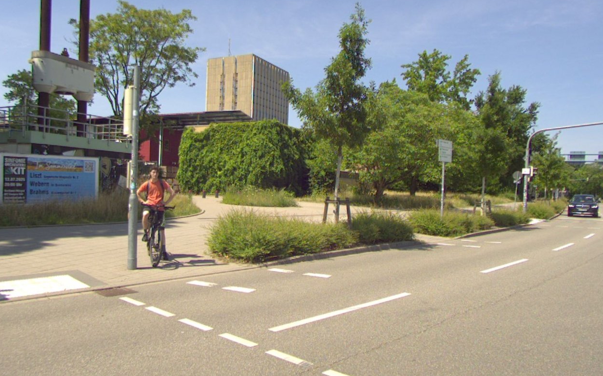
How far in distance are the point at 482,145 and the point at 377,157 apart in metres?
9.07

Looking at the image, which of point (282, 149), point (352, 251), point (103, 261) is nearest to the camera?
point (103, 261)

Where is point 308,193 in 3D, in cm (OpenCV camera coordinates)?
(44, 45, 4124)

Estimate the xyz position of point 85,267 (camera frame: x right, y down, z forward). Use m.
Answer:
(-3.78, 1.34, 7.96)

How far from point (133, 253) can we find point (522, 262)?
8392 mm

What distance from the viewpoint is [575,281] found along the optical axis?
888cm

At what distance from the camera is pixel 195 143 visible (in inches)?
1535

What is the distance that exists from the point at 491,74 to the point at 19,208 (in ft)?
64.8

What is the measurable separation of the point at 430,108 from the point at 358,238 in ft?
83.1

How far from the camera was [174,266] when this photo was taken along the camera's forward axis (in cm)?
859

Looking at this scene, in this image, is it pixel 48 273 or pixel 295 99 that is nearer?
pixel 48 273

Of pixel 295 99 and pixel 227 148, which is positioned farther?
pixel 227 148

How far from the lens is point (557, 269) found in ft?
33.8

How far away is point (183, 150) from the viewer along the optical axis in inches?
1540

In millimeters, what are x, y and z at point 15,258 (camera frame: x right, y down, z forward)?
(-5233, 1241, 8187)

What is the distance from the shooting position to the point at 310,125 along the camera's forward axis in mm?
13377

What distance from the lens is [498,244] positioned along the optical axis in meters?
15.1

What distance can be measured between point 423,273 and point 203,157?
1243 inches

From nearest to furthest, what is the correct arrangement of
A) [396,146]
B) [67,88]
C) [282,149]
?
[67,88], [396,146], [282,149]

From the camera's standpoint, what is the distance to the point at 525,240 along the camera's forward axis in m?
16.7

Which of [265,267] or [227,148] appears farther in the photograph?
[227,148]

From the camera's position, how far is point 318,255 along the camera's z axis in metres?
10.7

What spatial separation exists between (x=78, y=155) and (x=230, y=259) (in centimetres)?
929
